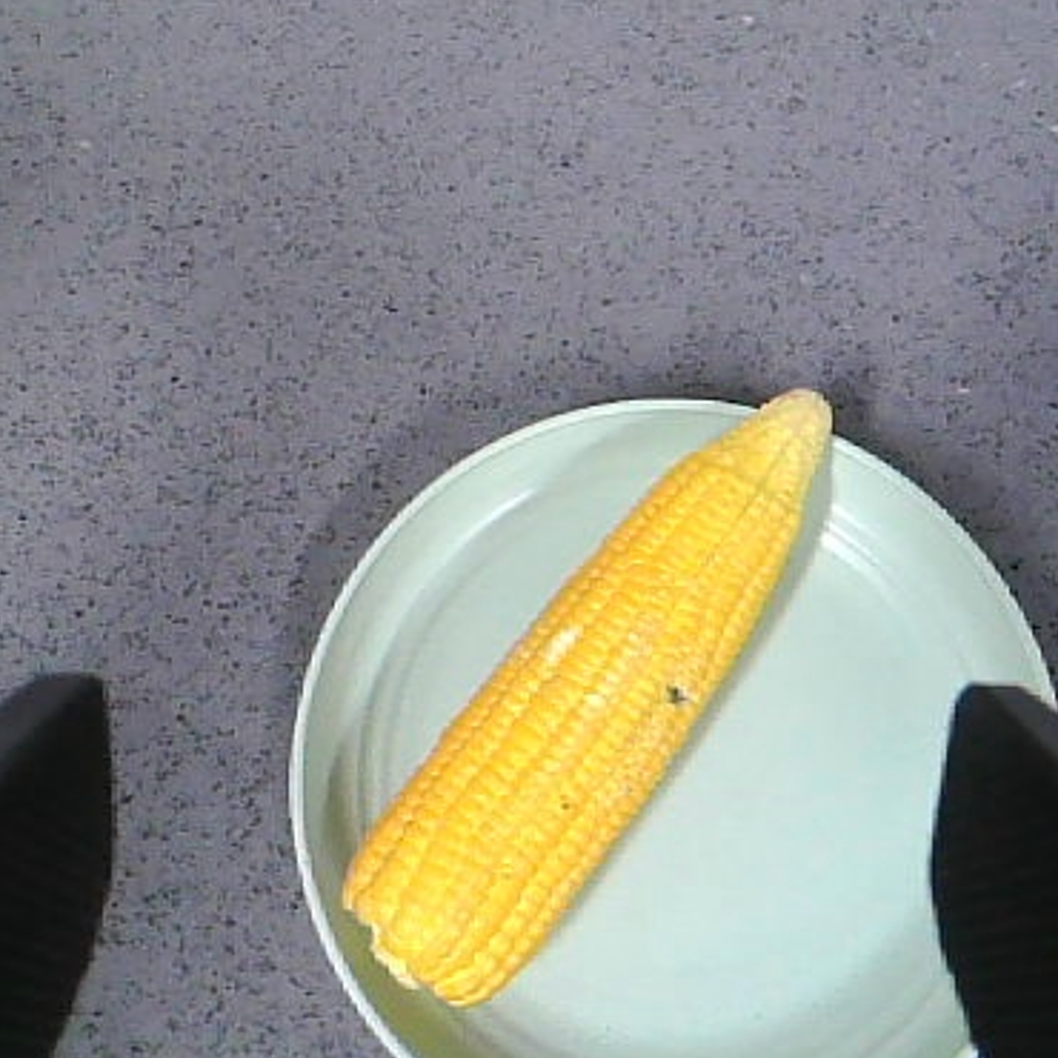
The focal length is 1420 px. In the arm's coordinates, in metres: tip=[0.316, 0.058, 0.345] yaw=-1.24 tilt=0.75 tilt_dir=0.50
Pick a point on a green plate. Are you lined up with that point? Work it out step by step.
Green plate: at (739, 1002)
Where the gripper would land if it went straight down: (673, 914)
Error right in the picture ≈ 0.015 m
Error up in the picture ≈ -0.020 m
Picture right, in the arm's axes = (cos(yaw), sin(yaw)) = (cos(-1.24), sin(-1.24)) = (0.325, -0.946)
Picture up, in the arm's axes = (-sin(yaw), cos(yaw)) = (0.946, 0.325)
Move = error right × picture right + error up × picture up = 0.015 × (0.325, -0.946) + (-0.020) × (0.946, 0.325) = (-0.014, -0.021) m
Target = tip + move = (0.316, 0.058) + (-0.014, -0.021) = (0.302, 0.037) m
Distance to move = √((-0.014)² + (-0.021)²) = 0.025 m
Lined up (within 0.02 m)? 0.025 ≥ 0.02, so no
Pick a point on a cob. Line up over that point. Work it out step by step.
Cob: at (501, 824)
Where the gripper would land if it went straight down: (673, 914)
Error right in the picture ≈ -0.038 m
Error up in the picture ≈ 0.017 m
Picture right, in the arm's axes = (cos(yaw), sin(yaw)) = (cos(-1.24), sin(-1.24)) = (0.325, -0.946)
Picture up, in the arm's axes = (-sin(yaw), cos(yaw)) = (0.946, 0.325)
Move = error right × picture right + error up × picture up = -0.038 × (0.325, -0.946) + 0.017 × (0.946, 0.325) = (0.004, 0.041) m
Target = tip + move = (0.316, 0.058) + (0.004, 0.041) = (0.320, 0.099) m
Distance to move = √(0.004² + 0.041²) = 0.041 m
Already lined up (within 0.02 m)? 0.041 ≥ 0.02, so no
